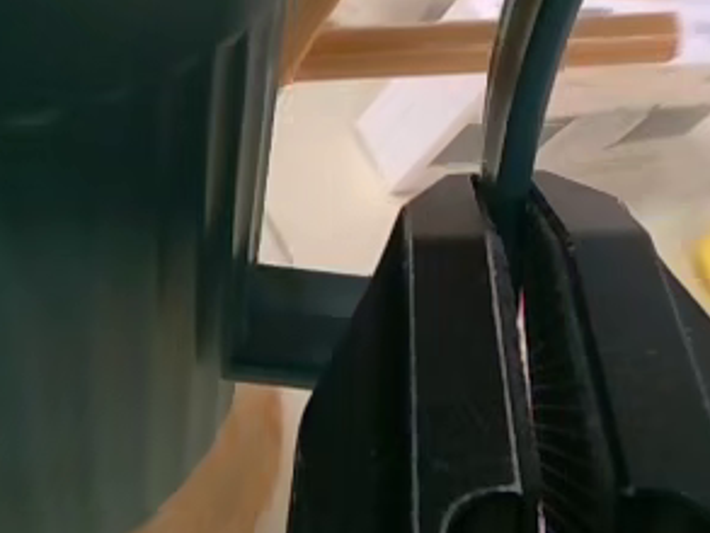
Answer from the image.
[INFO] Distance (the handle at [539, 42], the spot at pixel [597, 362]): 0.03 metres.
[INFO] the spot at pixel [633, 243] → the spot at pixel [199, 325] length: 0.04 metres.
[INFO] depth at the handle at [539, 42]: 0.08 metres.
